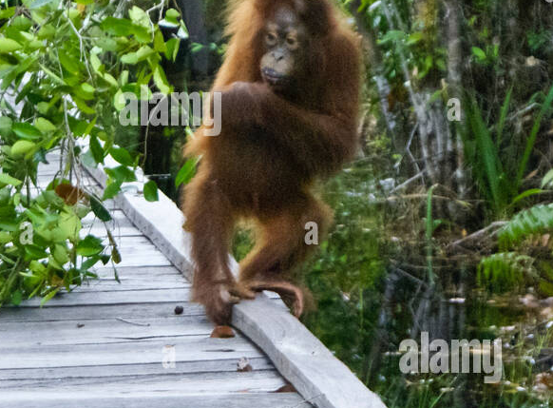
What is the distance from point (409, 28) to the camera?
8.93 m

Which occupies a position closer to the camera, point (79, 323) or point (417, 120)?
point (79, 323)

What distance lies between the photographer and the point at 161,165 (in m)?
11.0

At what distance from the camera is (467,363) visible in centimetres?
669

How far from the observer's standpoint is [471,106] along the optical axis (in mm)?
8242

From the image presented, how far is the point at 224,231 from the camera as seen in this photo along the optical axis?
4198mm

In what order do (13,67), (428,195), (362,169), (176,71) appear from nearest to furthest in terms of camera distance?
(13,67) < (428,195) < (362,169) < (176,71)

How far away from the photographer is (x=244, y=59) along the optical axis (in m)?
4.83

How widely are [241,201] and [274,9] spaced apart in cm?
76

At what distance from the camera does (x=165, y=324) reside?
154 inches

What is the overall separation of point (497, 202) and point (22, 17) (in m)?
5.08

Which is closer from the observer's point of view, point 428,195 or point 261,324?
point 261,324

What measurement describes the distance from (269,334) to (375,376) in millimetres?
3109

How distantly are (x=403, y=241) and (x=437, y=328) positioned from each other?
138 centimetres

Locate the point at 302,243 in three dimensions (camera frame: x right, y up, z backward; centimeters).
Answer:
(9, -14, -456)

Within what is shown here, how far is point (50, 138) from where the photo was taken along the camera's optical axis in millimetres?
3576

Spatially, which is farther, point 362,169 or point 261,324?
point 362,169

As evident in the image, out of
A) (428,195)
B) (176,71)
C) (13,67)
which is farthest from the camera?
(176,71)

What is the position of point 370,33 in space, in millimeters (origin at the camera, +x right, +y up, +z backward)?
(679, 1239, -9524)

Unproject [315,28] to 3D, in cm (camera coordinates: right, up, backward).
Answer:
(14, 64, -474)

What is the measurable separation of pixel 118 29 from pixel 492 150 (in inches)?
196

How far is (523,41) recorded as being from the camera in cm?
851

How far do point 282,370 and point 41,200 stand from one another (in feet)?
2.73
